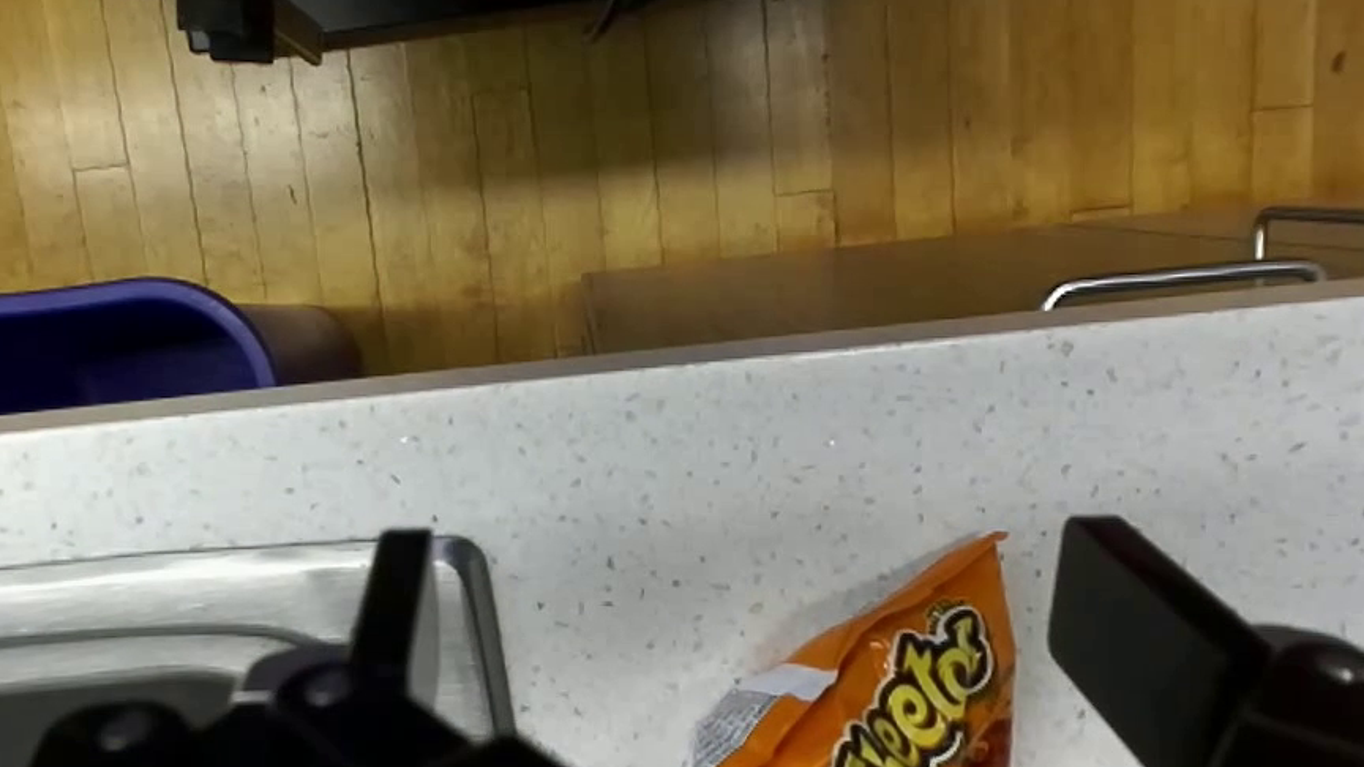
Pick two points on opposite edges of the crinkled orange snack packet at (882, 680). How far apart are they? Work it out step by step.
Physical span ≈ 7.4 cm
Endpoints: (730, 692), (1012, 670)
Span in the image = √((1012 − 730)² + (692 − 670)²) = 283 px
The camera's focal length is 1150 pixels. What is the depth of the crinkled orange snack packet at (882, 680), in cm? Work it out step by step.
Depth = focal length × physical span ÷ span in the image = 1150 × 7.4 ÷ 283 = 30.1 cm
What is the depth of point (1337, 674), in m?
0.109
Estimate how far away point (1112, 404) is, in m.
0.321
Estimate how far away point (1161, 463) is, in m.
0.325
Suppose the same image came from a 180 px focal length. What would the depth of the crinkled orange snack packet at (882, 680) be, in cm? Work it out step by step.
Depth = focal length × physical span ÷ span in the image = 180 × 7.4 ÷ 283 = 4.7 cm
